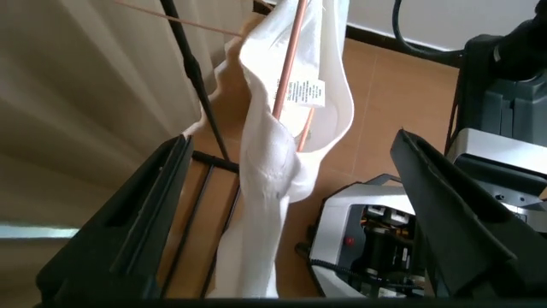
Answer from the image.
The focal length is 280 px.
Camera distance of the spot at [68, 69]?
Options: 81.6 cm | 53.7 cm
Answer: 53.7 cm
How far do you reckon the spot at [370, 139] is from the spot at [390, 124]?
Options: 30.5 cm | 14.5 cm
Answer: 14.5 cm
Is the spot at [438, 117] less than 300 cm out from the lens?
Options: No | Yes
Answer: Yes
